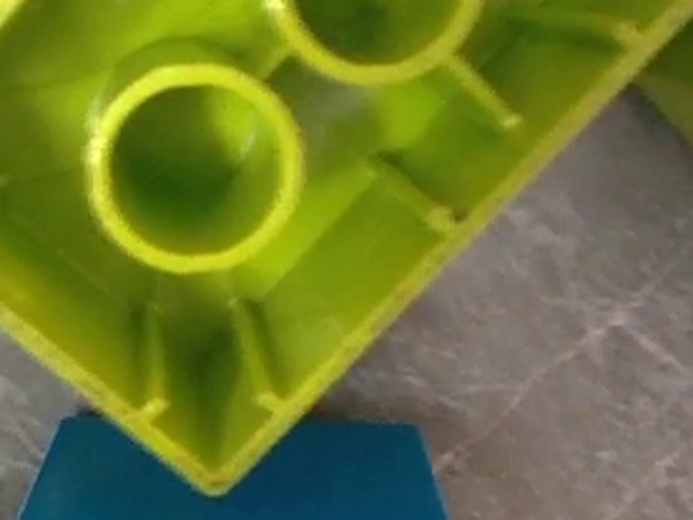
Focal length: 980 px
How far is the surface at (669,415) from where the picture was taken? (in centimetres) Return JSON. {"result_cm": 9.9}
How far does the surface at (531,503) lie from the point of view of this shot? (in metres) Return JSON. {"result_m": 0.099}
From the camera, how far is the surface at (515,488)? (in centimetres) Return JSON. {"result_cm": 9.8}
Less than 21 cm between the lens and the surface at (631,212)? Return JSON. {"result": true}
